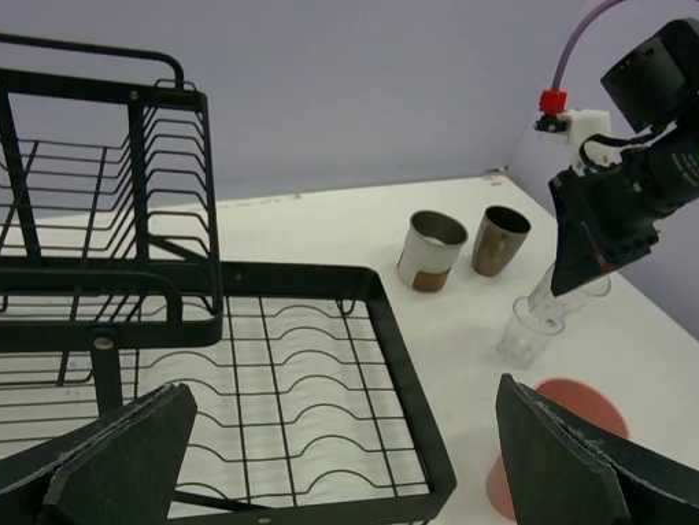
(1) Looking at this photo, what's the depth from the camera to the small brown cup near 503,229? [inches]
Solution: 29.7 inches
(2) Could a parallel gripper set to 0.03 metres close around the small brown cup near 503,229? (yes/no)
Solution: no
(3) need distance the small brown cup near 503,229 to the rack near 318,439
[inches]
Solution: 17.0 inches
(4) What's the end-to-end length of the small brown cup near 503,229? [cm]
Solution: 9.8 centimetres
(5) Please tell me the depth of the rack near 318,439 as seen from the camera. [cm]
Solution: 48.7 centimetres
